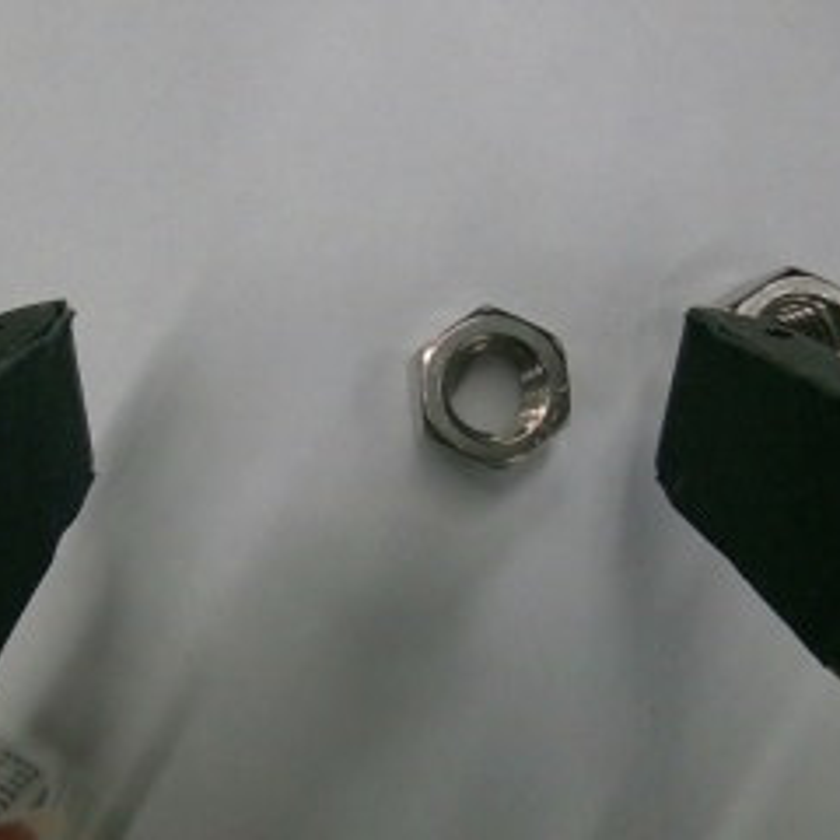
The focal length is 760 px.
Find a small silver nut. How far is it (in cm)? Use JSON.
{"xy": [488, 330], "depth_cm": 10.6}
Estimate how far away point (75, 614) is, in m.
0.12
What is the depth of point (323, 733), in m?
0.12
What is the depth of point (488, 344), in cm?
11.1
